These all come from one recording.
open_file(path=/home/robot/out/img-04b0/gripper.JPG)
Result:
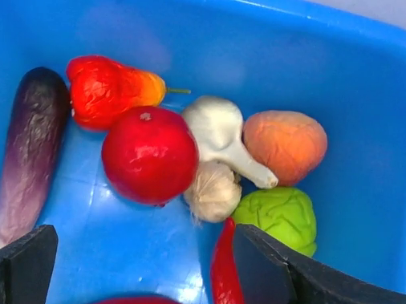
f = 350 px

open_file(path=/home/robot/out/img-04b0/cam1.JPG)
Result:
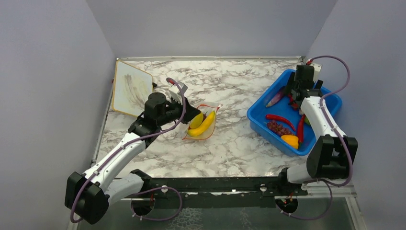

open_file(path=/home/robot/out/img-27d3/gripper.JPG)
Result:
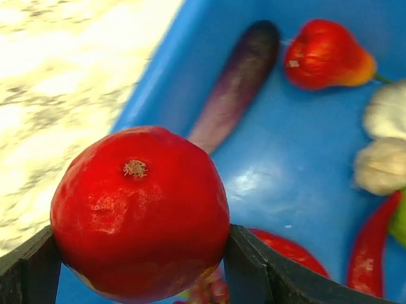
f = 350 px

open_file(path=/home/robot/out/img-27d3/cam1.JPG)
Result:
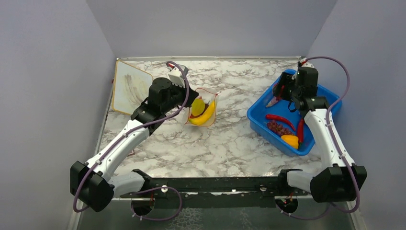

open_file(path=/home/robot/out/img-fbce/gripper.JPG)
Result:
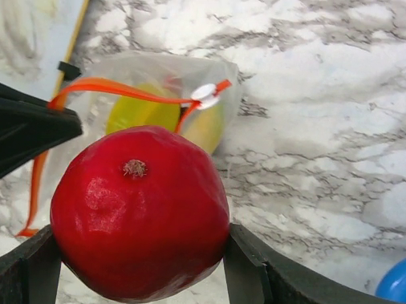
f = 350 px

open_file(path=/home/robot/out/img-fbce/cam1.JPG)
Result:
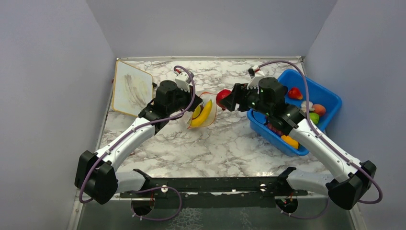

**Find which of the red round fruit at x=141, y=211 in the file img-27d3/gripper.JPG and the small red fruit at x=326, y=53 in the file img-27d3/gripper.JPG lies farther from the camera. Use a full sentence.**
Of the red round fruit at x=141, y=211 in the file img-27d3/gripper.JPG and the small red fruit at x=326, y=53 in the file img-27d3/gripper.JPG, the more distant from the viewpoint is the small red fruit.

